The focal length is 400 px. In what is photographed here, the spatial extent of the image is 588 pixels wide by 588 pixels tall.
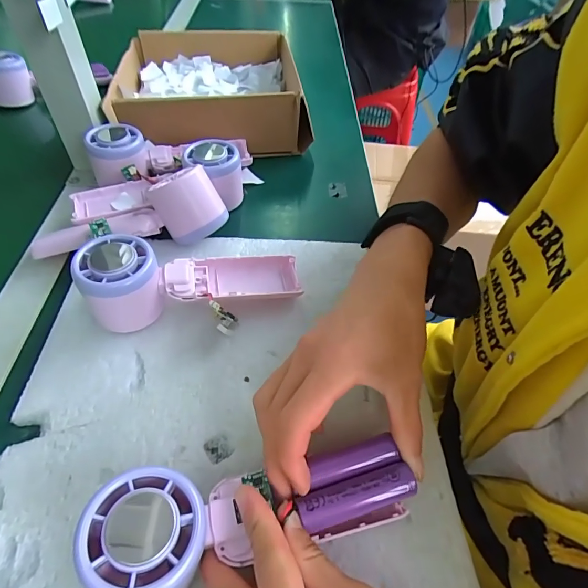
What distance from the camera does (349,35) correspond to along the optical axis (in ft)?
3.65

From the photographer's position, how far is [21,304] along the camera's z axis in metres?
0.33

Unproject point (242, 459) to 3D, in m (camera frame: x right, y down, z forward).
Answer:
(-0.032, 0.104, 0.252)

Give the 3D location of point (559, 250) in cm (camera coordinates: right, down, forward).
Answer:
(15.1, -2.5, 22.9)

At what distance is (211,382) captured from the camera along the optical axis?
286 millimetres

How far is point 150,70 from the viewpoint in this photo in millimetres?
545

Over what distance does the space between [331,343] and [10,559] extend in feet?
0.68

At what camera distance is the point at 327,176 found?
46.0cm

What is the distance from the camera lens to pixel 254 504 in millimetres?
200

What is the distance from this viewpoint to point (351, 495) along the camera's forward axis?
21.2 centimetres

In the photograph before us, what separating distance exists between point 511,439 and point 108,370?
0.891ft

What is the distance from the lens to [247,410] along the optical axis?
0.907 ft

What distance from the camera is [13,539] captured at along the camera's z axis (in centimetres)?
22.1

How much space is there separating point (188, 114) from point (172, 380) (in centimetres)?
29.5

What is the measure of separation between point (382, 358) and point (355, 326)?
0.077ft

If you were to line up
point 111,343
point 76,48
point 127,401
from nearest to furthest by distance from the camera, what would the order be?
point 127,401 → point 111,343 → point 76,48

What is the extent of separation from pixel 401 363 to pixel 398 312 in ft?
0.10

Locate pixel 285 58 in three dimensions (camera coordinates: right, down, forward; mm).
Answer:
(-11, -326, 558)

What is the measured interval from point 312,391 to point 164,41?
1.772ft

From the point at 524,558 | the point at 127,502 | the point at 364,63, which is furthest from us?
the point at 364,63

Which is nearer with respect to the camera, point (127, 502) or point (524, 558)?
point (127, 502)

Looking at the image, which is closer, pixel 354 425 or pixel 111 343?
pixel 354 425

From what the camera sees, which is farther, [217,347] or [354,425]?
[217,347]
